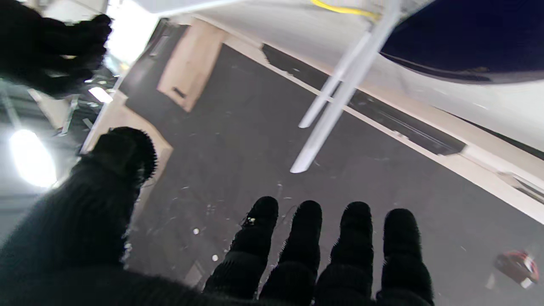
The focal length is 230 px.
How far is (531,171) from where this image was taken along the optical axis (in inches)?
16.84

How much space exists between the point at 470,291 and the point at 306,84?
23.13 inches

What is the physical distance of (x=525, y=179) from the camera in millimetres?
432

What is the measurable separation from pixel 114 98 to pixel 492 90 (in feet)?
4.233

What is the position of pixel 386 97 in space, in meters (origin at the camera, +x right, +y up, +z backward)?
(0.264, 0.131, -0.531)

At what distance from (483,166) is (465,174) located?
34mm

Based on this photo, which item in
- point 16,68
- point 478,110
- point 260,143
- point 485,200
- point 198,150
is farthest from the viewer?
point 198,150

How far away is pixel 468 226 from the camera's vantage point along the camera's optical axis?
0.467 metres

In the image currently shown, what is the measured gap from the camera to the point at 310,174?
617 millimetres

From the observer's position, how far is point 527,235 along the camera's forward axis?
0.429m

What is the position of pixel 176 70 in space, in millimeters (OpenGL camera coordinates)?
(-367, 325, -894)

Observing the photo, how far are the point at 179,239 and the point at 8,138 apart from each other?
3637 millimetres

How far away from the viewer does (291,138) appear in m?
0.652

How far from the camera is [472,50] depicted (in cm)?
22.4

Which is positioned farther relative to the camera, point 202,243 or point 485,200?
point 202,243

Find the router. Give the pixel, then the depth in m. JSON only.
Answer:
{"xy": [463, 42], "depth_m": 0.219}

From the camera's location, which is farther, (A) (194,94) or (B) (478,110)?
(A) (194,94)

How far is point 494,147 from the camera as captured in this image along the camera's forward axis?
451 mm
